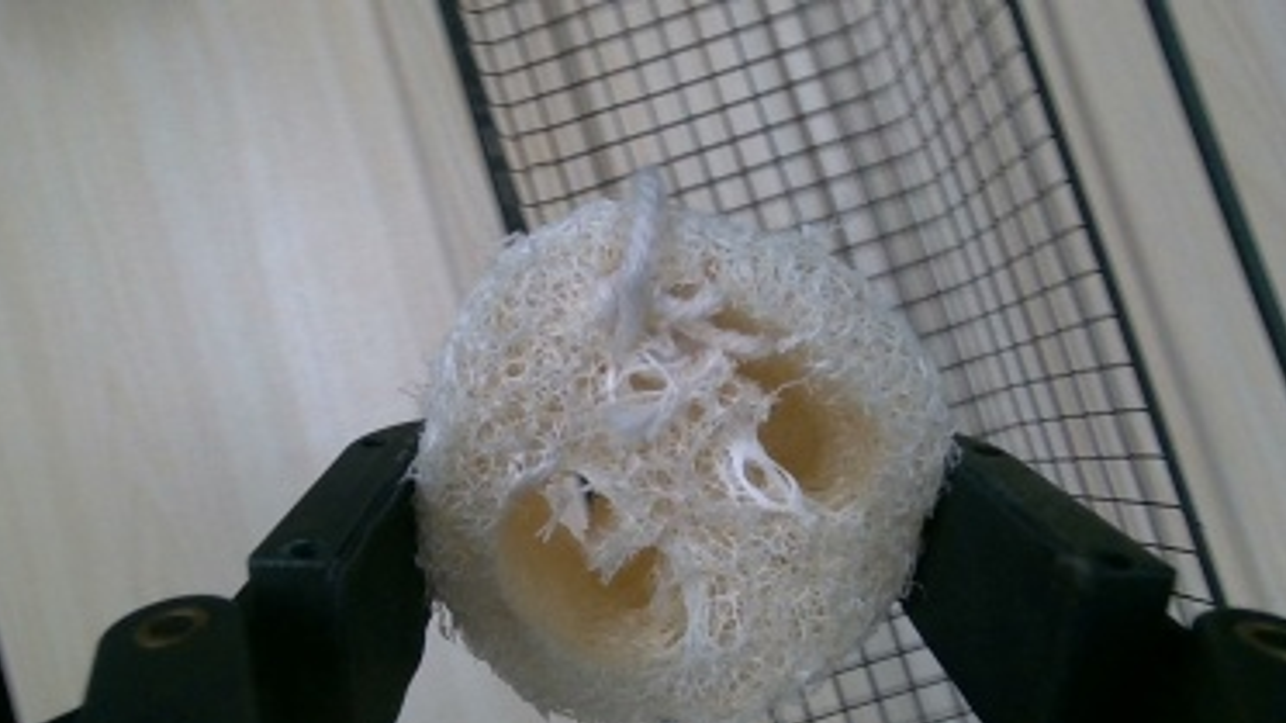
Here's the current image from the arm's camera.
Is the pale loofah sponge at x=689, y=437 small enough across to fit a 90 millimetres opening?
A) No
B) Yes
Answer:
B)
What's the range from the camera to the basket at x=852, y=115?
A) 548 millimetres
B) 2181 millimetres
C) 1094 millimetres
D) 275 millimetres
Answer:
D)
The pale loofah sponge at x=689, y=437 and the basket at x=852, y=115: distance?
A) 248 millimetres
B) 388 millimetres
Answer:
A)
